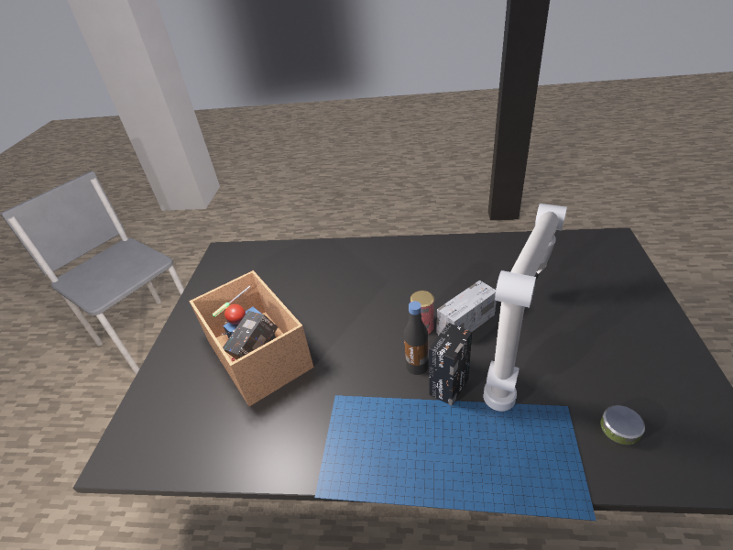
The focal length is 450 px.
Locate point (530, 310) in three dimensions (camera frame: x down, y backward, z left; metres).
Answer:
(0.106, -1.363, -0.494)

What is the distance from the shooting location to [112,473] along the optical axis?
1.088 meters

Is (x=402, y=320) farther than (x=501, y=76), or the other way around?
(x=501, y=76)

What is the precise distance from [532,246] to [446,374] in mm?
354

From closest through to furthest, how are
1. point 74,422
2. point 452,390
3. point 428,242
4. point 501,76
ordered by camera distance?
1. point 452,390
2. point 428,242
3. point 74,422
4. point 501,76

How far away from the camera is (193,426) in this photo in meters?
1.166

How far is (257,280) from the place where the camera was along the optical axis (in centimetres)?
134.7

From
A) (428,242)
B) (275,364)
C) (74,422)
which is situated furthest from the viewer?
(74,422)

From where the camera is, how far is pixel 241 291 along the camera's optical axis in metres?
1.366

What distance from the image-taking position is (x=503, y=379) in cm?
105.4

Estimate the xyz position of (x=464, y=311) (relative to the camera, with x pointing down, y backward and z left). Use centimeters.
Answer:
(10.0, -125.0, -26.9)

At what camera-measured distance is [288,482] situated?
103.0 cm

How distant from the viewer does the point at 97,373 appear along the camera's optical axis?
2323 millimetres

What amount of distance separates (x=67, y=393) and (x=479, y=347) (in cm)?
207.4

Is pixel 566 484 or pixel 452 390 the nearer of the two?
pixel 566 484

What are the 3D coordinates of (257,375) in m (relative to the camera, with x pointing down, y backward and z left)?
(0.256, -1.159, 0.277)

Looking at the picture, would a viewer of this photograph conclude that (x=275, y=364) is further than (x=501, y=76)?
No

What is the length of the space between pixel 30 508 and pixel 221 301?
133.4cm

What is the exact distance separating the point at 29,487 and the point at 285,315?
153.7 centimetres

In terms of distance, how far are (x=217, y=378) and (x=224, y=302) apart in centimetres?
21.9

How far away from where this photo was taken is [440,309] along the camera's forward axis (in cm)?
126.4

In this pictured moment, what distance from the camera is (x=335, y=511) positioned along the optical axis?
1.691 meters

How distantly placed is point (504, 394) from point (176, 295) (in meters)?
2.220
